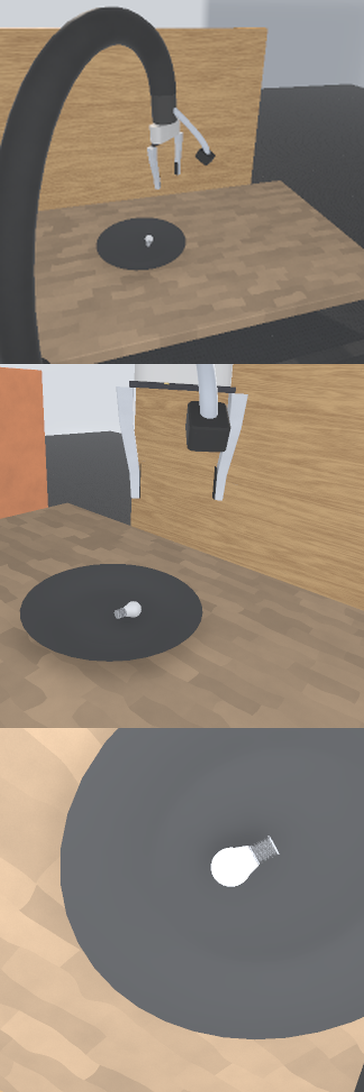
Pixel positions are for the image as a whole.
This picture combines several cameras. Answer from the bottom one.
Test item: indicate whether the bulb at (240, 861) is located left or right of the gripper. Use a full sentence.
In the photo, the bulb at (240, 861) is found to the right of the gripper.

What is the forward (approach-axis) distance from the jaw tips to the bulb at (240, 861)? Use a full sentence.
The fingertips would draw level with the bulb at (240, 861) after a forward move of 0.156 metres.

